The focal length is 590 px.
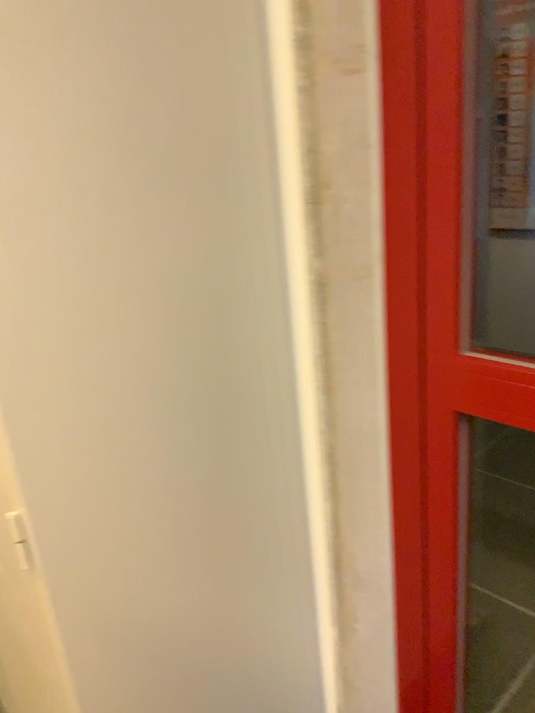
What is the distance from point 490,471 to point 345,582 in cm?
153

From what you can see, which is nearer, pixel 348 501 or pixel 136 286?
pixel 136 286

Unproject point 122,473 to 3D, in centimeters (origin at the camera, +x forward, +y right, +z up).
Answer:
(87, -21, -18)

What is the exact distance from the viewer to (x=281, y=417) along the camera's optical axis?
3.55ft

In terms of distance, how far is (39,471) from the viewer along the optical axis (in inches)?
31.5

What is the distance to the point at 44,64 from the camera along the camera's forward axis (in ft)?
2.33

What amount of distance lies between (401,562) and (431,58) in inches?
33.5

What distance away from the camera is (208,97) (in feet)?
2.82

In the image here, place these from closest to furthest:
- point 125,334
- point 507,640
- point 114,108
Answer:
point 114,108 → point 125,334 → point 507,640

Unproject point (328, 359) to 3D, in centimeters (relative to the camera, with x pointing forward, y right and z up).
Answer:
(102, 11, -2)

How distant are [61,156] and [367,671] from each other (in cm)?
117

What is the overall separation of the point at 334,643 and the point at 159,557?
1.64ft

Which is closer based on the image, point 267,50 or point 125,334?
point 125,334

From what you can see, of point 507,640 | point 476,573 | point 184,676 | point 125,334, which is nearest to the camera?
point 125,334

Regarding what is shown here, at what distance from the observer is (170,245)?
0.87 m

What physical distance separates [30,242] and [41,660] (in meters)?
0.69

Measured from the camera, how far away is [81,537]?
0.85m

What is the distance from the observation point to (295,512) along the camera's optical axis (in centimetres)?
117

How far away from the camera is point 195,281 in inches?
34.5

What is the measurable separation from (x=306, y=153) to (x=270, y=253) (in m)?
0.17

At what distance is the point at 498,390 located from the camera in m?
0.89

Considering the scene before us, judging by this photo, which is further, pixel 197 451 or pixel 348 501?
pixel 348 501

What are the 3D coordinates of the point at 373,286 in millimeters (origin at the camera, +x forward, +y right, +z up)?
(984, 178, 103)
